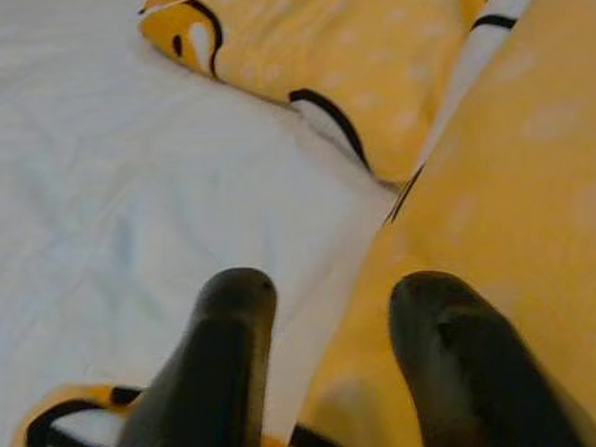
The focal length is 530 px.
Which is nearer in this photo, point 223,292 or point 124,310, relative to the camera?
point 223,292

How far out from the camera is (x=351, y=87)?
0.268m

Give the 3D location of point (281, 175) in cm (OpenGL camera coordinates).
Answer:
(-0.9, 2.4, -27.1)

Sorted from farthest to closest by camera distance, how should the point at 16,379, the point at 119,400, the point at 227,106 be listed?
the point at 227,106, the point at 16,379, the point at 119,400

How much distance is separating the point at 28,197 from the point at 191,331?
261 millimetres

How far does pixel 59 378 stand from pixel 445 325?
0.589ft

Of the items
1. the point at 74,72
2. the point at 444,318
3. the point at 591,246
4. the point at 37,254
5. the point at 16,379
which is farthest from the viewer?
the point at 74,72

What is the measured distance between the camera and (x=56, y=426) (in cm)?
14.7

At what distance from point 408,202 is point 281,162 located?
0.111 metres

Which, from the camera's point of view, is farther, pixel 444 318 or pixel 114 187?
pixel 114 187

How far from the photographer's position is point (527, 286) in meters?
0.119

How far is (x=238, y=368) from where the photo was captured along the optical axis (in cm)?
6.9

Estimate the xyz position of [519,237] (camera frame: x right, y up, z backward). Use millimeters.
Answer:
(53, -4, -129)

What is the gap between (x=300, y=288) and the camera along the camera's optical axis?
0.743ft

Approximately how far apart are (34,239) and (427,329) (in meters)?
0.244

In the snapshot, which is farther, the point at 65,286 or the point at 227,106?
the point at 227,106

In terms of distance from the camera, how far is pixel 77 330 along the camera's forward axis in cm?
22.4

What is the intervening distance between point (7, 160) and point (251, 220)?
18.2 cm

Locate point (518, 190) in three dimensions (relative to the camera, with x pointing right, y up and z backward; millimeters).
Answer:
(57, 8, -138)

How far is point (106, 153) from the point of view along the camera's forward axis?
0.317 m

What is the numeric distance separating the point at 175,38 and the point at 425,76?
19.4 cm

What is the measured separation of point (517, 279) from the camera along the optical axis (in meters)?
0.122

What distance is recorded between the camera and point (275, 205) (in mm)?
258
